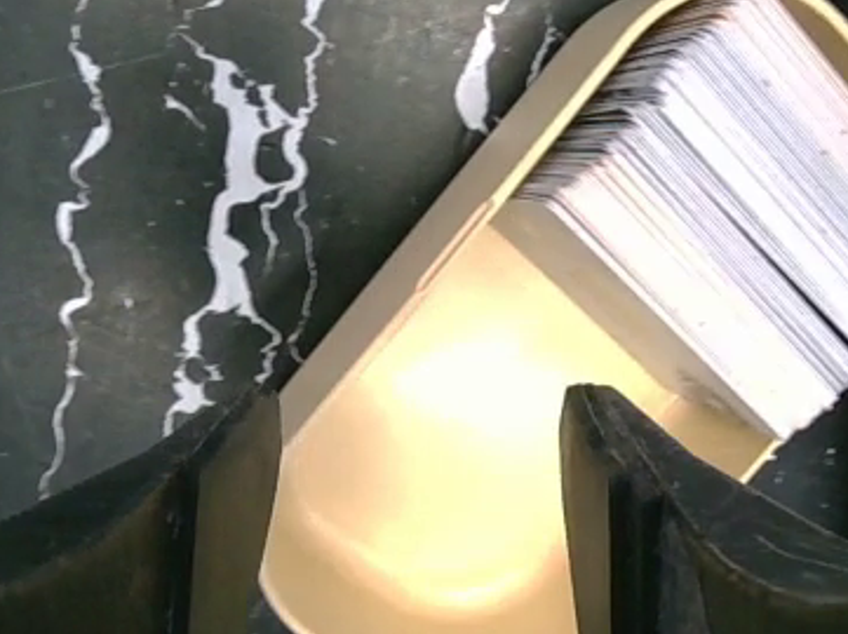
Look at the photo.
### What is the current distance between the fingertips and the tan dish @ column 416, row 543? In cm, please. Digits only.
11.7

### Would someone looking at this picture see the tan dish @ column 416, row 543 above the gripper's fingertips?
no

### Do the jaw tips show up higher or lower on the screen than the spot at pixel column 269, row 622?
higher

